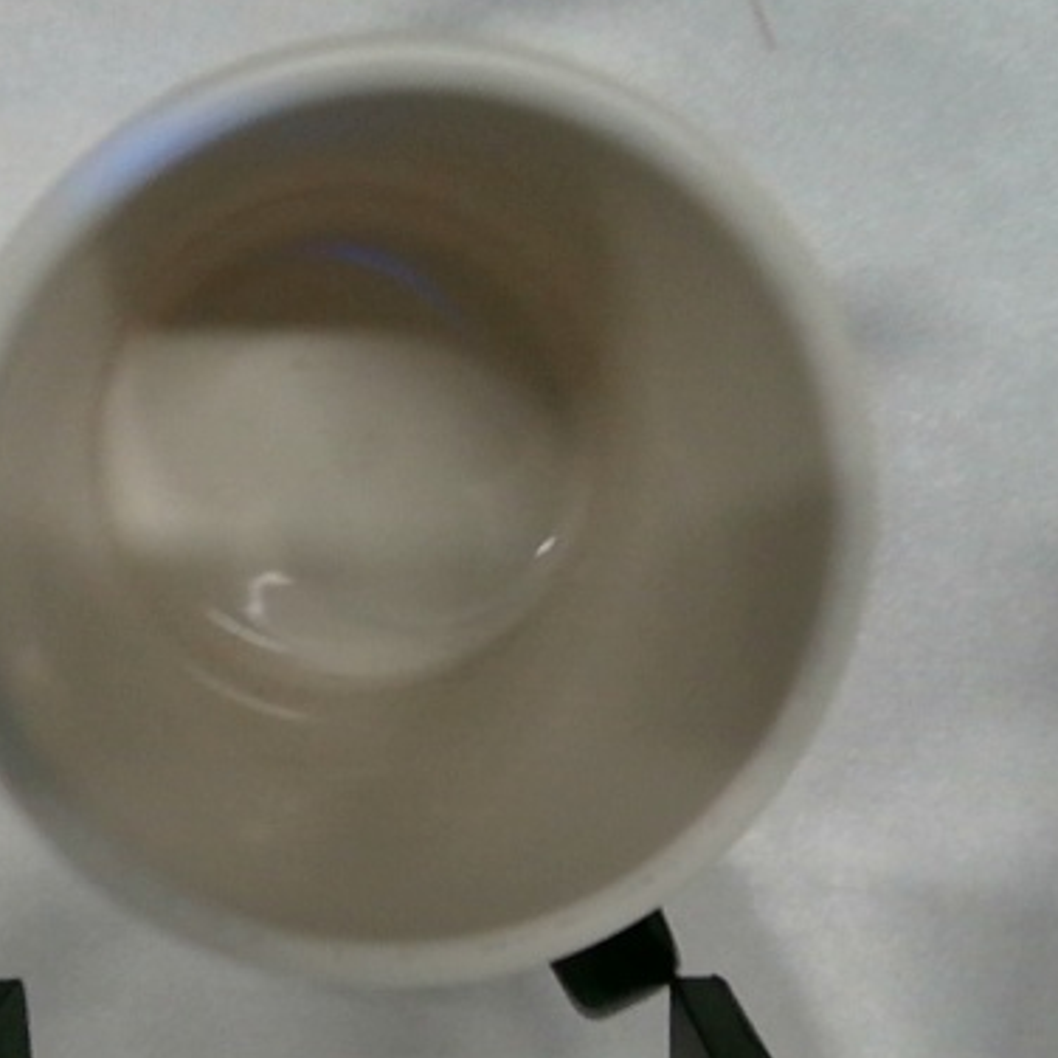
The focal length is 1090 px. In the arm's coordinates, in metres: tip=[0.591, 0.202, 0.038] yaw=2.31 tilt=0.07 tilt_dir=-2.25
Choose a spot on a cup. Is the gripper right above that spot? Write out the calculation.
Cup: pixel (395, 491)
Spot straight below the gripper: (363, 918)
Gap right in the image ≈ 0.006 m
Gap up in the image ≈ 0.077 m
Image right, in the arm's axes = (cos(yaw), sin(yaw)) = (cos(2.31), sin(2.31)) = (-0.674, 0.739)
Image up, in the arm's axes = (-sin(yaw), cos(yaw)) = (-0.739, -0.674)
Move = gap right × image right + gap up × image up = 0.006 × (-0.674, 0.739) + 0.077 × (-0.739, -0.674) = (-0.061, -0.047) m
Goal = tip + move = (0.591, 0.202) + (-0.061, -0.047) = (0.530, 0.155) m
Distance to move = √((-0.061)² + (-0.047)²) = 0.077 m
Lined up (within 0.02 m)? 0.077 ≥ 0.02, so no
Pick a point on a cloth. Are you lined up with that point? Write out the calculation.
Cloth: pixel (1031, 133)
Spot straight below the gripper: (363, 918)
Gap right in the image ≈ 0.120 m
Gap up in the image ≈ 0.138 m
Image right, in the arm's axes = (cos(yaw), sin(yaw)) = (cos(2.31), sin(2.31)) = (-0.674, 0.739)
Image up, in the arm's axes = (-sin(yaw), cos(yaw)) = (-0.739, -0.674)
Move = gap right × image right + gap up × image up = 0.120 × (-0.674, 0.739) + 0.138 × (-0.739, -0.674) = (-0.183, -0.004) m
Goal = tip + move = (0.591, 0.202) + (-0.183, -0.004) = (0.408, 0.198) m
Distance to move = √((-0.183)² + (-0.004)²) = 0.183 m
Lined up (within 0.02 m)? 0.183 ≥ 0.02, so no
